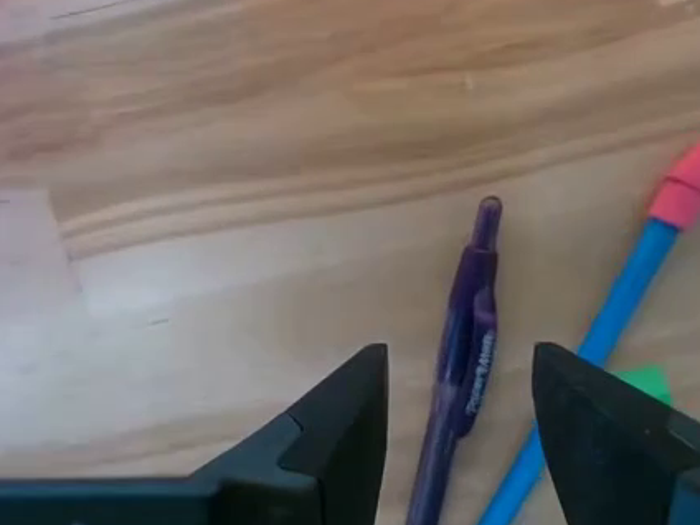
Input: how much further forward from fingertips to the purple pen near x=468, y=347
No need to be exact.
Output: 0.03 m
